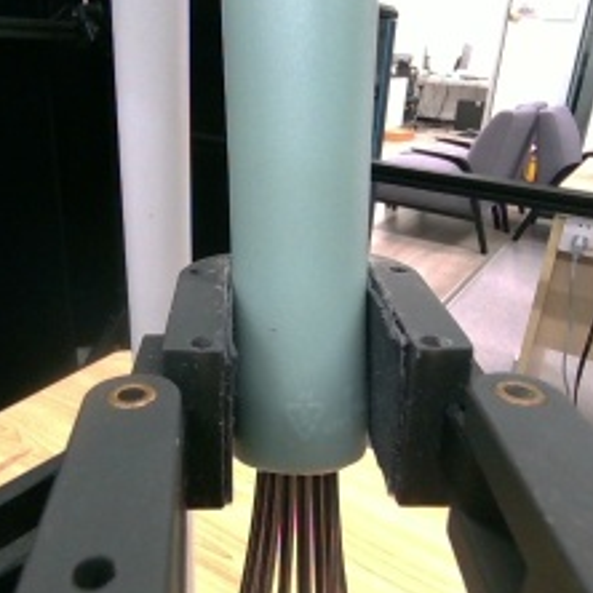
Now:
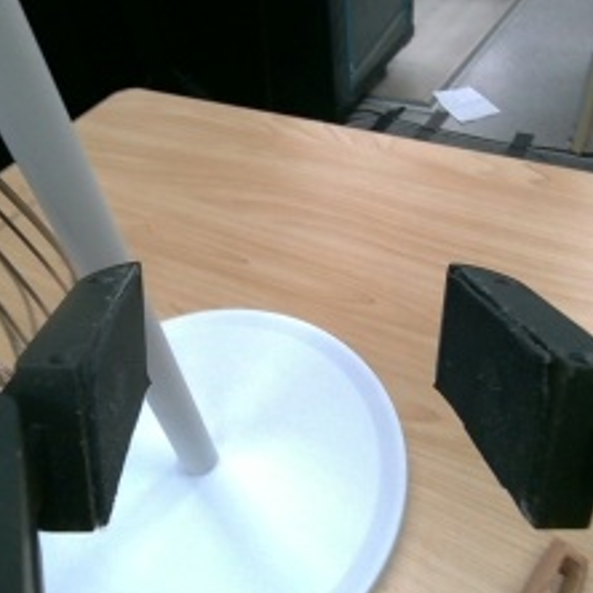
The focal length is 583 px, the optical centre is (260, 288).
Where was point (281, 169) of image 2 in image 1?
hidden
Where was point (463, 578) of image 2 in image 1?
out of view
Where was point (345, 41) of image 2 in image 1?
hidden
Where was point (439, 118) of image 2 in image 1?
hidden
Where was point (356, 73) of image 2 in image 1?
hidden
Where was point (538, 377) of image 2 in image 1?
on the gripper
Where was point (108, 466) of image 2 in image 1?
on the gripper
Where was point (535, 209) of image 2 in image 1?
hidden
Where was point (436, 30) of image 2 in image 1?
hidden
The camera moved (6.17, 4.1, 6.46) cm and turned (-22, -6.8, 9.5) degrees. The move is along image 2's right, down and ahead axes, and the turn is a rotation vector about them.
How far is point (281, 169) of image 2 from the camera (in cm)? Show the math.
Match in image 1: hidden, so can't triangulate
Estimated depth ≈ 49.2 cm
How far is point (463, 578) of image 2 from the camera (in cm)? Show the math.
Match in image 1: out of view, so can't triangulate
Estimated depth ≈ 25.2 cm
